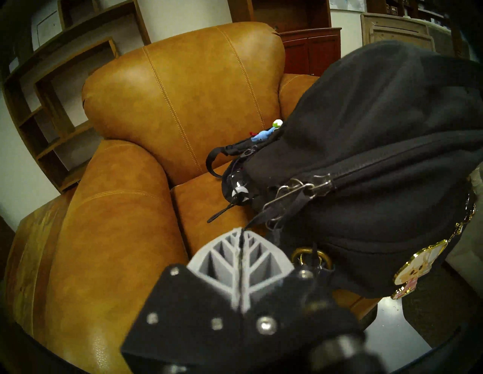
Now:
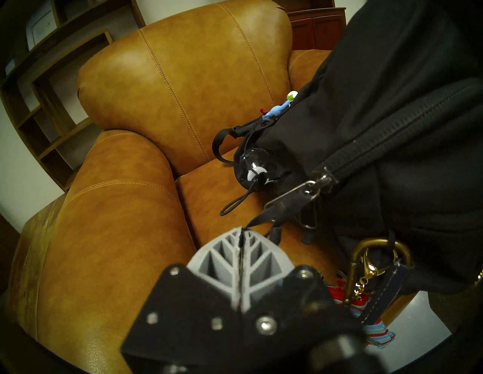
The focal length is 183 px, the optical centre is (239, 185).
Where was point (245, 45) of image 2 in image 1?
[240, 70]
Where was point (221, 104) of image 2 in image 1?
[216, 123]
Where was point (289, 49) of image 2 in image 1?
[281, 73]
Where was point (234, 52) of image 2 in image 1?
[230, 76]
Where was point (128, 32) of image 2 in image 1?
[132, 43]
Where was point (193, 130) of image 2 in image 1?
[190, 145]
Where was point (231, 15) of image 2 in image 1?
[229, 40]
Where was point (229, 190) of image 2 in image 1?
[219, 203]
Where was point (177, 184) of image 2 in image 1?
[172, 193]
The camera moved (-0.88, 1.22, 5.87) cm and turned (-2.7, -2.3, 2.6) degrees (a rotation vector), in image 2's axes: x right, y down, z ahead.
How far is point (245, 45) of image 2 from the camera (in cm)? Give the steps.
Match in image 1: (240, 70)
Lens distortion: too large to triangulate
Estimated depth ≈ 53.5 cm
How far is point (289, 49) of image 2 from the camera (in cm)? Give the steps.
Match in image 1: (281, 73)
Lens distortion: too large to triangulate
Estimated depth ≈ 64.1 cm
